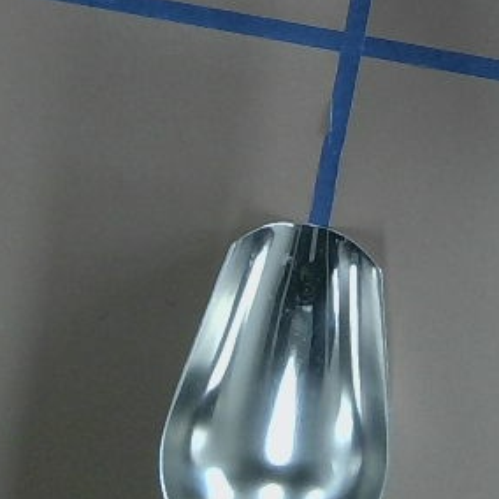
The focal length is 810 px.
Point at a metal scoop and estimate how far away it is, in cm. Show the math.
Pixel: (274, 431)
Edges: (176, 392), (385, 392)
Size in pixels = 385 - 176 = 209 px
True size: about 9.3 cm
Depth = focal length * true size / size in pixels = 810 * 9.3 / 209 = 36.0 cm
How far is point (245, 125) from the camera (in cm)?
39.1
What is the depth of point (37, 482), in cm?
38.4
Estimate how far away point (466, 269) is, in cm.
38.8
